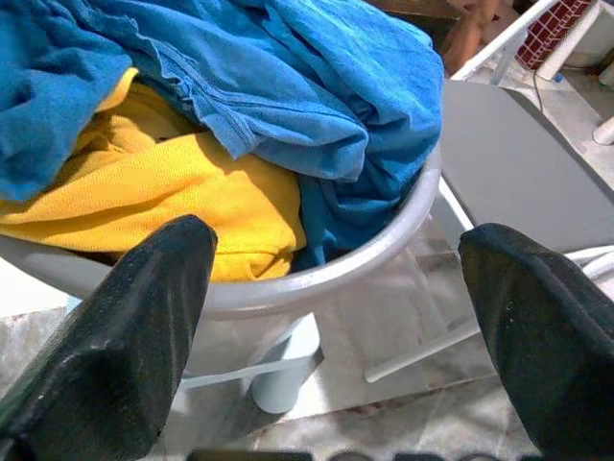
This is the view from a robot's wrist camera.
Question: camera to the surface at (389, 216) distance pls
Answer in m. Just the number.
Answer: 0.268

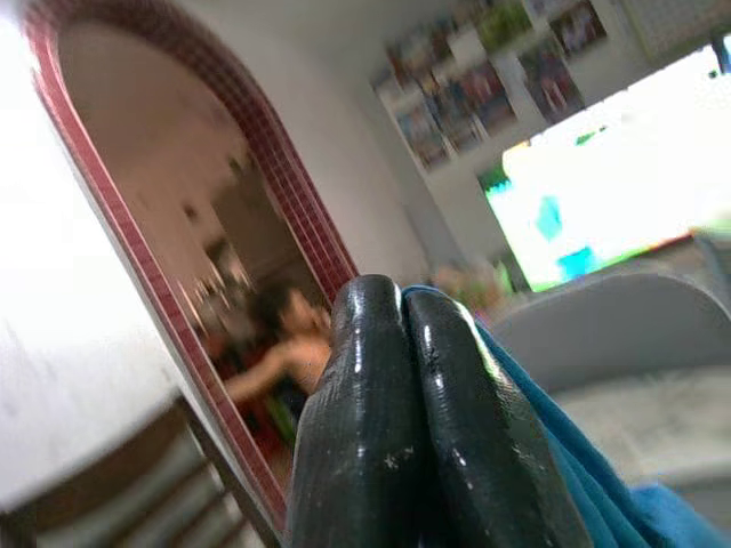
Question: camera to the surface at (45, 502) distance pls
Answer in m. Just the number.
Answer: 0.814

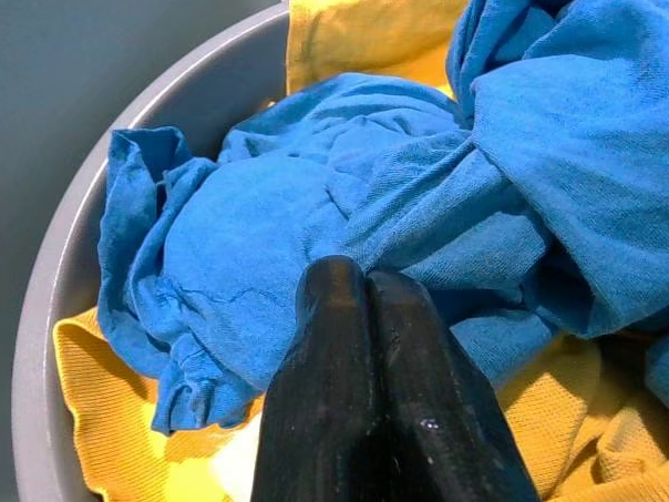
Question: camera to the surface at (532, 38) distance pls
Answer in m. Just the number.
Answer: 0.150

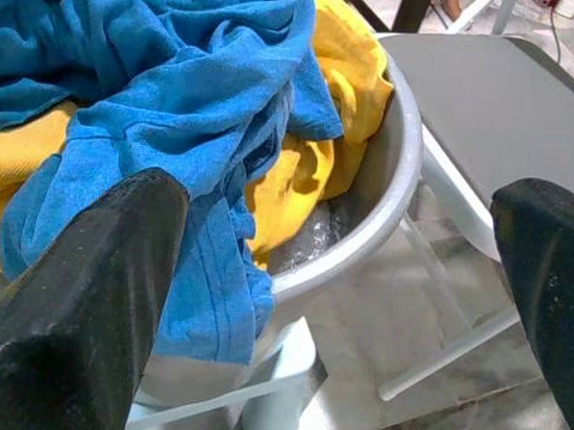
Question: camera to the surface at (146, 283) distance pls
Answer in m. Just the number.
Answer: 0.083

